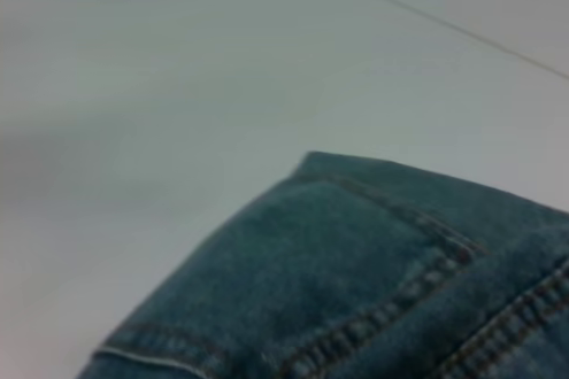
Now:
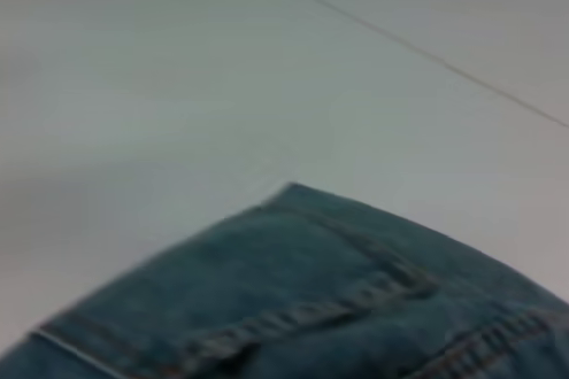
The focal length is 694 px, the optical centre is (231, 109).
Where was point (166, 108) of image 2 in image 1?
[142, 66]
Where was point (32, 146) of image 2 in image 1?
[12, 106]
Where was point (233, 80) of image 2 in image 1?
[210, 38]
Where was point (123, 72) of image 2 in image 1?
[103, 36]
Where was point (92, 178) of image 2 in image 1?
[68, 133]
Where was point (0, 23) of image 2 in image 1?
out of view
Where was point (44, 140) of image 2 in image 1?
[23, 101]
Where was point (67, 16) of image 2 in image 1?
out of view
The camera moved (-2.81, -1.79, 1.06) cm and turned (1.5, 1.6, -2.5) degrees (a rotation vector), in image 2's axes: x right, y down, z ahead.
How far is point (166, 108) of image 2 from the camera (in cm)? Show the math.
In image 1: (142, 66)
Lens distortion: small
With the camera's turn undone = (142, 66) rotated by (-1.5, -1.6, 2.5) degrees = (124, 80)
Parallax in x = 124 - 166 = -42 px
Pixels from centre = 124 - 231 = -107 px
Depth = (focal length × move right - pixels from centre × move ahead) / parallax = (694 × (-2.81) - (-107) × 1.06) / (-42) = (-1950.14 - (-113.42)) / (-42) = -1836.72 / (-42) = 43.7 cm
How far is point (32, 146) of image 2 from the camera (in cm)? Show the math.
In image 1: (12, 106)
Lens distortion: small
With the camera's turn undone = (12, 106) rotated by (-1.5, -1.6, 2.5) degrees = (-10, 114)
Parallax in x = -10 - 32 = -42 px
Pixels from centre = -10 - 231 = -241 px
Depth = (focal length × move right - pixels from centre × move ahead) / parallax = (694 × (-2.81) - (-241) × 1.06) / (-42) = (-1950.14 - (-255.46)) / (-42) = -1694.68 / (-42) = 40.3 cm
